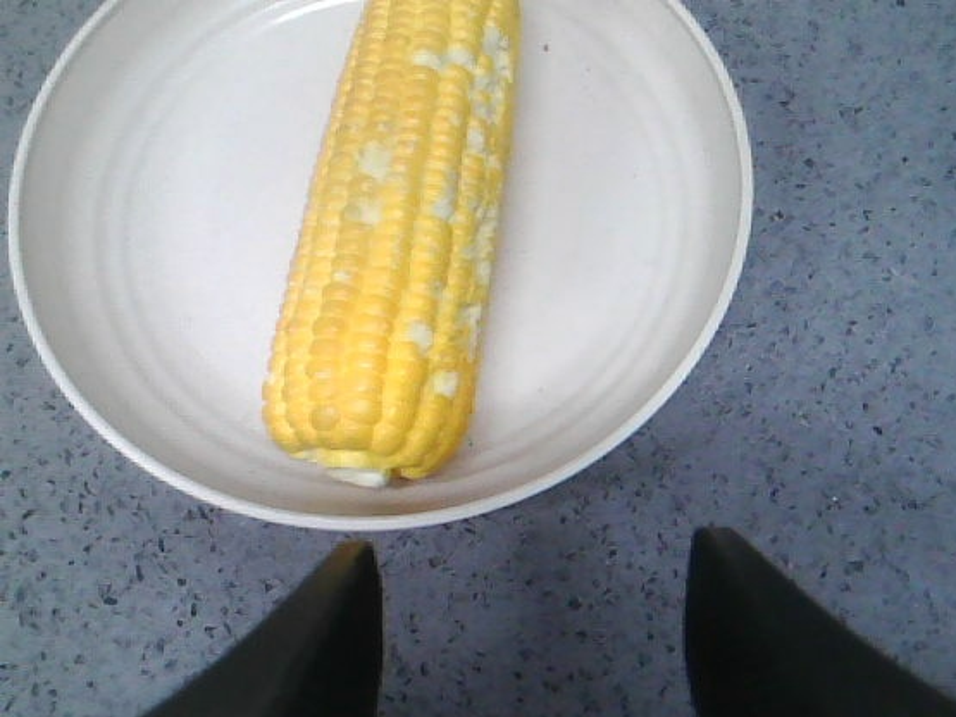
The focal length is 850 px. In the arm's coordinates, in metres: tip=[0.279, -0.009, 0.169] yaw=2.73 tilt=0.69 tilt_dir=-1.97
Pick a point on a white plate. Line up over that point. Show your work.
White plate: pixel (691, 345)
Spot straight below the gripper: (524, 613)
Error right in the image ≈ 0.040 m
Error up in the image ≈ 0.062 m
Image right, in the arm's axes = (cos(yaw), sin(yaw)) = (cos(2.73), sin(2.73)) = (-0.916, 0.400)
Image up, in the arm's axes = (-sin(yaw), cos(yaw)) = (-0.400, -0.916)
Move = error right × image right + error up × image up = 0.040 × (-0.916, 0.400) + 0.062 × (-0.400, -0.916) = (-0.061, -0.041) m
Target = tip + move = (0.279, -0.009) + (-0.061, -0.041) = (0.218, -0.050) m
Distance to move = √((-0.061)² + (-0.041)²) = 0.073 m
Lined up already (within 0.02 m)? 0.073 ≥ 0.02, so no
